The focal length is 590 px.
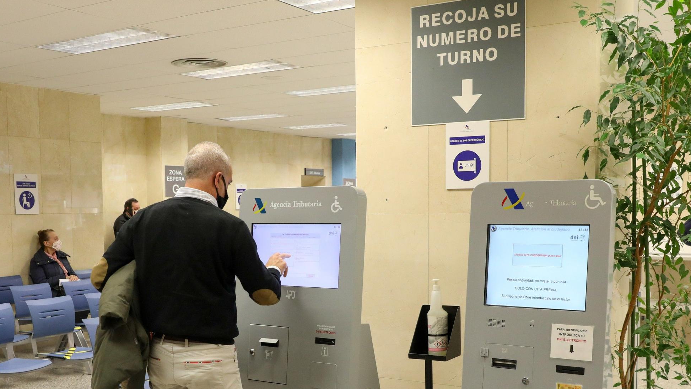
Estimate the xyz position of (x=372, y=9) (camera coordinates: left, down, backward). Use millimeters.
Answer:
(-165, -1150, -3678)

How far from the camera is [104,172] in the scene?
11806 millimetres

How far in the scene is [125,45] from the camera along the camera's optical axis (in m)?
6.21

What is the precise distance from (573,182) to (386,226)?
135cm

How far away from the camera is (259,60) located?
7068 millimetres

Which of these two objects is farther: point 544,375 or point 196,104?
point 196,104

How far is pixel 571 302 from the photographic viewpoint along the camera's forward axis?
8.02 ft

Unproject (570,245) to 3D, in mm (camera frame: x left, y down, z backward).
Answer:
(-937, 214, -2471)

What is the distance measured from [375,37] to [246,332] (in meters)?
1.91

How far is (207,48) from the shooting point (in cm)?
640

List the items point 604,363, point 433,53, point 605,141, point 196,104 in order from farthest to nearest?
1. point 196,104
2. point 433,53
3. point 605,141
4. point 604,363

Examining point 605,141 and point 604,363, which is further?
point 605,141

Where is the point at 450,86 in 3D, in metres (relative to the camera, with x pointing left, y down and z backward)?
(-0.60, -0.62, -3.41)

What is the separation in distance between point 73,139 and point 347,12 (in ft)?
19.1

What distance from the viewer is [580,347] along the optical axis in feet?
7.90

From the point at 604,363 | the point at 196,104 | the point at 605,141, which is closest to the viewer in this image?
the point at 604,363

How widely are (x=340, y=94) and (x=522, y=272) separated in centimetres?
734

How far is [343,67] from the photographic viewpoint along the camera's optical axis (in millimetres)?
7500

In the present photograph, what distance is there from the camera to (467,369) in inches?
103

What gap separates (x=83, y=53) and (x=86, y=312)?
9.92ft

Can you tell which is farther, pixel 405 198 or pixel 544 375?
pixel 405 198

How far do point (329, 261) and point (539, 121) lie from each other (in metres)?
1.39

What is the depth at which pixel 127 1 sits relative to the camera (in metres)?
4.79
